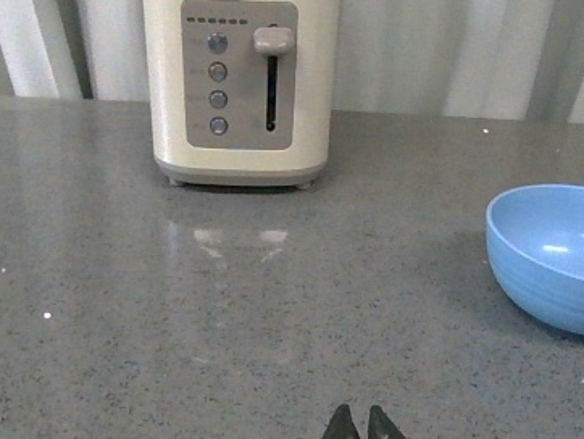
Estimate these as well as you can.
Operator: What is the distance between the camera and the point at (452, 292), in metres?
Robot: 0.442m
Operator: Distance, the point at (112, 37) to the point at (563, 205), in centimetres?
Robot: 55.2cm
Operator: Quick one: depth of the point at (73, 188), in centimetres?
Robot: 57.8cm
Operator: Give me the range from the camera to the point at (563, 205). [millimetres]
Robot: 470mm
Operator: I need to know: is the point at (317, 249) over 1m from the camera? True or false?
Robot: false
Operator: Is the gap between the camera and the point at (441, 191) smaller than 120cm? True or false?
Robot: true
